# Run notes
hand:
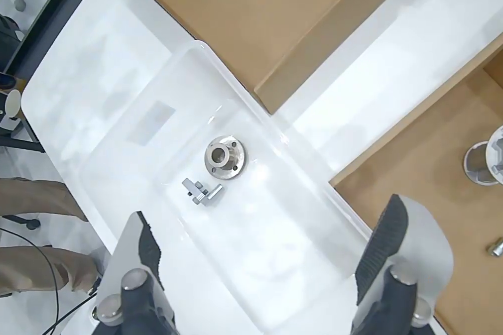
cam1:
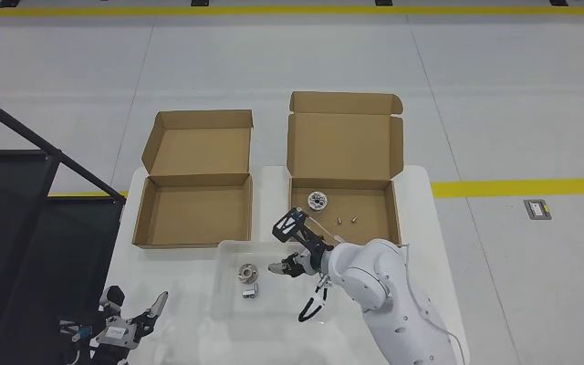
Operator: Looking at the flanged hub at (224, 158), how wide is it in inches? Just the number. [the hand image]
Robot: 2.2
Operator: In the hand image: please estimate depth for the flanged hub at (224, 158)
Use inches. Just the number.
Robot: 11.5
